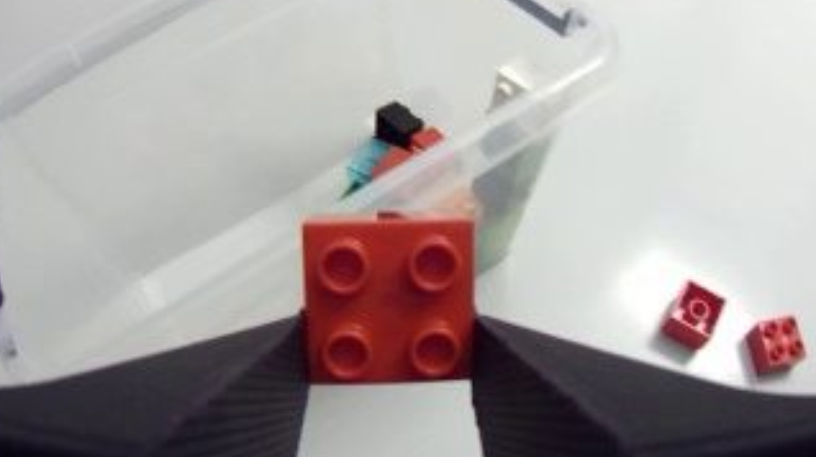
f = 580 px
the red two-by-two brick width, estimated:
1.2 inches.
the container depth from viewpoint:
14.3 inches.
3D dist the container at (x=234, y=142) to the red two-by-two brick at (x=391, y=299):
11.0 inches.
